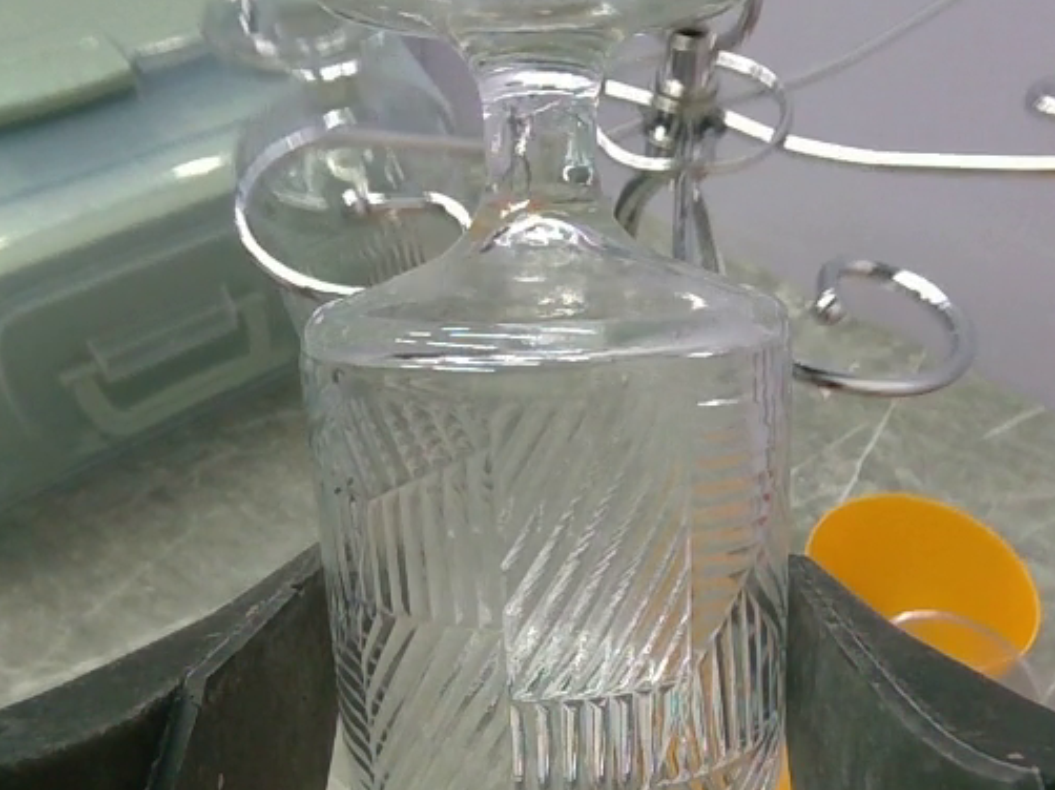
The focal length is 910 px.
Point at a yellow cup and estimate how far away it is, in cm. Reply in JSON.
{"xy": [911, 553], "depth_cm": 37.0}
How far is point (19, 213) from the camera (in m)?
0.458
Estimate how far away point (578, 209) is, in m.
0.115
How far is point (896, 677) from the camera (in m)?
0.092
